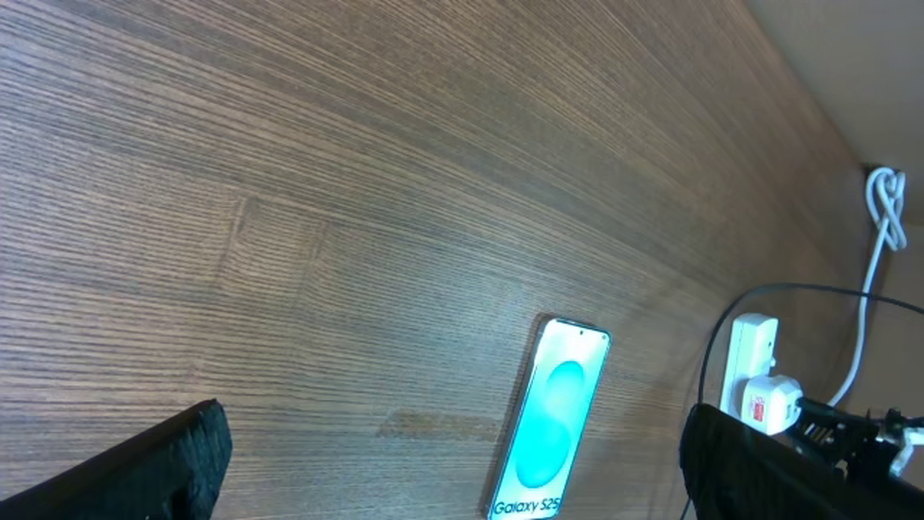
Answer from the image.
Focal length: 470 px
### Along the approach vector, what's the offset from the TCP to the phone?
195 mm.

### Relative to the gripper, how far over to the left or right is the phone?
76 mm right, more or less.

